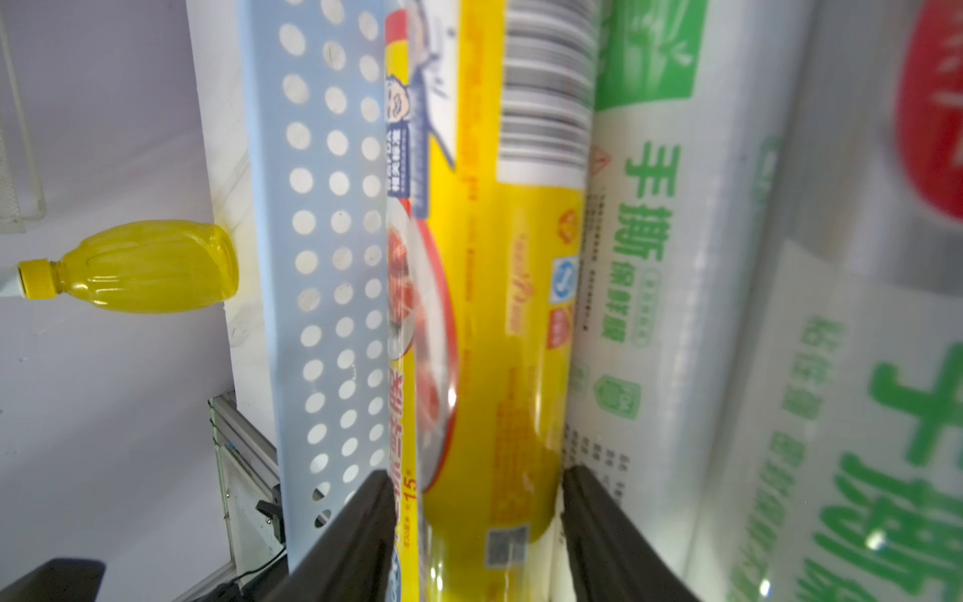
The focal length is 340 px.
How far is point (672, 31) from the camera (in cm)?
7.1
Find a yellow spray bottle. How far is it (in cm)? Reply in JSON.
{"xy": [146, 266], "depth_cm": 31.4}
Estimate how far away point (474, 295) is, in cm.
7.4
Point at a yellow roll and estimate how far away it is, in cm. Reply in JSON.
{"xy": [510, 339], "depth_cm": 7.6}
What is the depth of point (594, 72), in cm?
7.9
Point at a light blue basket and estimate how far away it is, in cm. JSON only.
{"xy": [322, 208], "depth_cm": 14.3}
